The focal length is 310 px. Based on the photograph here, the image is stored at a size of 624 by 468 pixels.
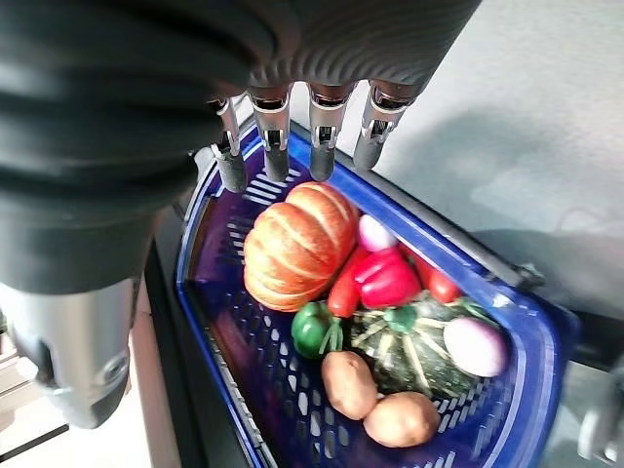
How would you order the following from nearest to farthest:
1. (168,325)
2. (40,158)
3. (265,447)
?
(40,158) → (265,447) → (168,325)

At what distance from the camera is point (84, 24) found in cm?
3.8

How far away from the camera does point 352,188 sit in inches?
12.73

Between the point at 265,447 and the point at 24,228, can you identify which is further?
the point at 265,447

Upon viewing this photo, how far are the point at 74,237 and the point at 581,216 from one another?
682mm

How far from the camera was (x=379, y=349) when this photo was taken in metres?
0.47

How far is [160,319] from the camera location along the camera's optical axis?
445 mm

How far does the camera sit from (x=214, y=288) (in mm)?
531

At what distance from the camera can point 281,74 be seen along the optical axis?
3.36 inches

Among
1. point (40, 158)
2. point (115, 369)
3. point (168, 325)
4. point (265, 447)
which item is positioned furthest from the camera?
point (168, 325)

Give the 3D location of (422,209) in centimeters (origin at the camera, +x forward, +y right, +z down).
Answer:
(28.9, 11.8, -3.7)

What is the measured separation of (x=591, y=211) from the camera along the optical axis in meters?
0.50

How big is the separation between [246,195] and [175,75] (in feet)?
1.58

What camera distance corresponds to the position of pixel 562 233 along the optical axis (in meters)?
0.52

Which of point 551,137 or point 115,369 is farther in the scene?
point 551,137

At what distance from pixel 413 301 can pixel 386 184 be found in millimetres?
225

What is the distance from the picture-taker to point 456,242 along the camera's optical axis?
0.873ft

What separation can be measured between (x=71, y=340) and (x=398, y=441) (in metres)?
0.44

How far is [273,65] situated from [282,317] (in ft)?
1.61

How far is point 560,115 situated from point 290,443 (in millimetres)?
683

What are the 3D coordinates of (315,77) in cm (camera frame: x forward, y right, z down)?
(8.7, 0.5, -4.8)

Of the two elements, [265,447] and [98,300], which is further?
[265,447]

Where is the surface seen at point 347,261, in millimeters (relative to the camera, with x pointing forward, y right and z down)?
(488, 81, 20)
